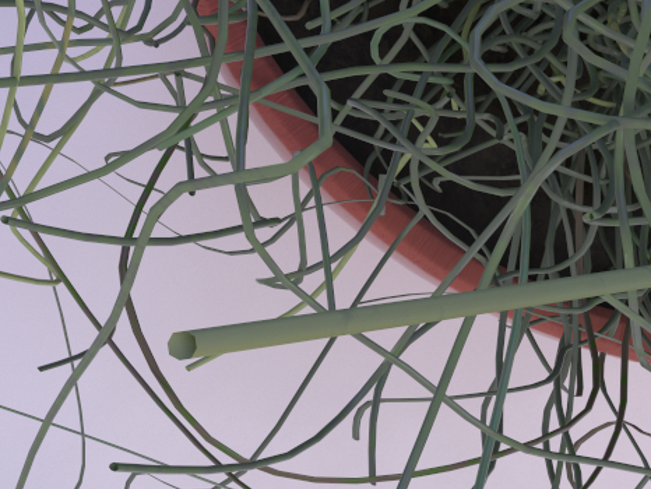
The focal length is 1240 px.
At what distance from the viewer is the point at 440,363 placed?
0.34 m

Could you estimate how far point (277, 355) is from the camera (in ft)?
1.09

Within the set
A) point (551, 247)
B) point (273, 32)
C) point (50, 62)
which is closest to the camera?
point (551, 247)

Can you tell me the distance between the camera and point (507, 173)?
0.24m

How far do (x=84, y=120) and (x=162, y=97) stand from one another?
0.07ft

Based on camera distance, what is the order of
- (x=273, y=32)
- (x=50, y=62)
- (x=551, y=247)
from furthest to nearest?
(x=50, y=62) > (x=273, y=32) > (x=551, y=247)

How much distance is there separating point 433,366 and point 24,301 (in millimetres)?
111

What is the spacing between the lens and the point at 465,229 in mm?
239

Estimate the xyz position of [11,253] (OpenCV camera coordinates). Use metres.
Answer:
(-0.08, 0.00, 0.33)

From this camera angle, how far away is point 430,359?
13.3 inches

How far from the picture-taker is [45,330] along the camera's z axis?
328mm

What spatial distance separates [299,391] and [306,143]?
45 mm

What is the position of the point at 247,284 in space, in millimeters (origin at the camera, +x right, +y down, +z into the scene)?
(-21, 11, 332)

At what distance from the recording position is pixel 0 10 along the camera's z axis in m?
0.32

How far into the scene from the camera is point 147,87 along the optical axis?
1.07 feet

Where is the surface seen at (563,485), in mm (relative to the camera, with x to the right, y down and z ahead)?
(63, 64, 341)

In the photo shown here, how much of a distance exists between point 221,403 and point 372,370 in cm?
4

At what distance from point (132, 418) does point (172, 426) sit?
0.04 feet

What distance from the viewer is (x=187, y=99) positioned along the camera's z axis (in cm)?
33

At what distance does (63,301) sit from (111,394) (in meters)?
0.03

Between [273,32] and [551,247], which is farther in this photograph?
[273,32]

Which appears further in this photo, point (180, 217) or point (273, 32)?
point (180, 217)

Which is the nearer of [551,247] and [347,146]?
[551,247]
